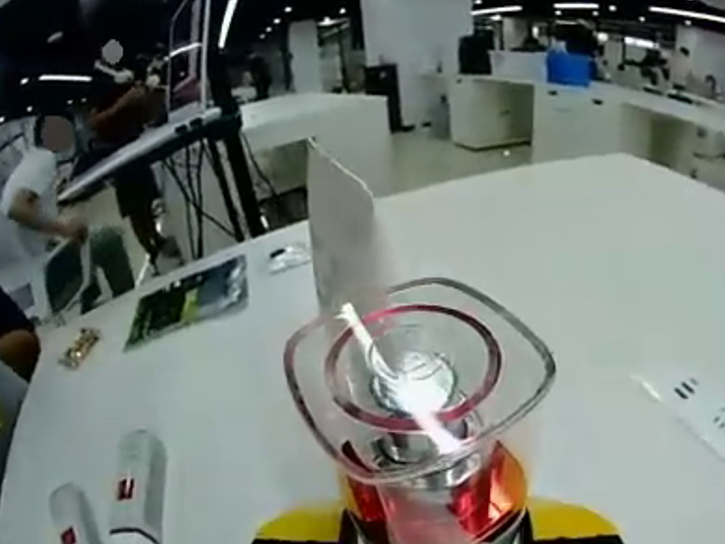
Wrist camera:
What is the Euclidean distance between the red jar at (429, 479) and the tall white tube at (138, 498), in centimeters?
21.9
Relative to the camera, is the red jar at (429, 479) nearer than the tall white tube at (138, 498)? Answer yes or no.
yes
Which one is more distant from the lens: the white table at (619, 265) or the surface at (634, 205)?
surface at (634, 205)
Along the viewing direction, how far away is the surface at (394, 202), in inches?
22.6
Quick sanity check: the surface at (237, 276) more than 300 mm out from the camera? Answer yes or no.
yes
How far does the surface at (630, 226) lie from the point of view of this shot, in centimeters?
41.9
